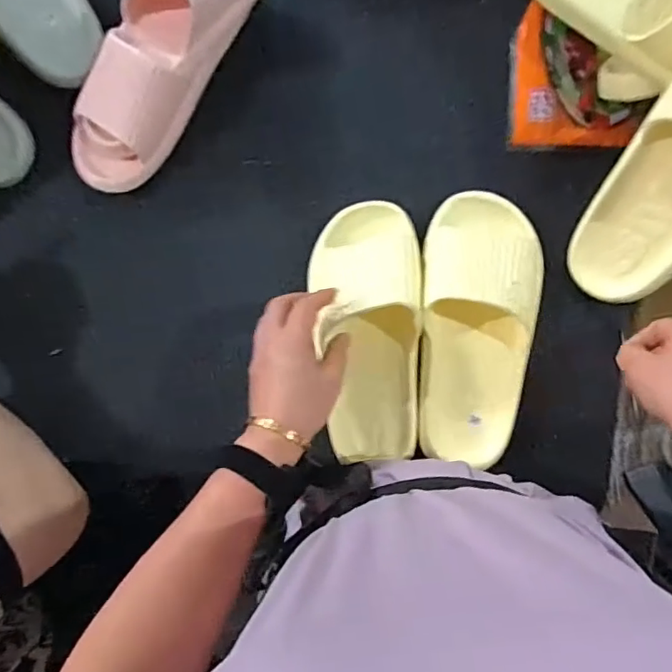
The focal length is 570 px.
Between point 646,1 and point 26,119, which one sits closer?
point 646,1

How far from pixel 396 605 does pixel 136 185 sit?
50.2 cm

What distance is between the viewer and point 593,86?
56.1 centimetres

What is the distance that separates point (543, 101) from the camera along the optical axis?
552 mm

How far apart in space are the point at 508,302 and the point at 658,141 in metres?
0.158

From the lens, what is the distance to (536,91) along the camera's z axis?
551mm

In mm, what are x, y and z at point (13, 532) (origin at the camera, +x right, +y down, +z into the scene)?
(-270, 164, 451)

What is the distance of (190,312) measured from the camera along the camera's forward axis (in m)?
0.616

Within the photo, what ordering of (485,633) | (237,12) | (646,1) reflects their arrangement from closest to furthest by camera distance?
(485,633)
(646,1)
(237,12)

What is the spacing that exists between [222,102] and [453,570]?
516mm

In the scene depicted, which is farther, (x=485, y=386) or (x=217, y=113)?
(x=217, y=113)

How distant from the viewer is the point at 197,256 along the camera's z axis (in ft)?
2.015

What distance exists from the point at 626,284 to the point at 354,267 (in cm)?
23.7

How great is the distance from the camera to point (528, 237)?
53.7cm

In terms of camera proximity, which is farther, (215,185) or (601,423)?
(215,185)

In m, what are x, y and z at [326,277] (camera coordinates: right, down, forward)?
(-0.010, -0.051, 0.539)

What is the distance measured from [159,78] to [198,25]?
5.9 centimetres

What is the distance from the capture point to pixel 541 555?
0.273 m

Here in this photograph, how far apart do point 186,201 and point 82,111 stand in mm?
132

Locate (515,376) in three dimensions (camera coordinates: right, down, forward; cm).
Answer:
(16.1, 3.8, 52.0)

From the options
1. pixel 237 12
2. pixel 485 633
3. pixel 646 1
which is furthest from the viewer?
pixel 237 12

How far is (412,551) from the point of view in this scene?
28.8 centimetres

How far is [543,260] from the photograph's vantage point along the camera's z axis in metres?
0.546
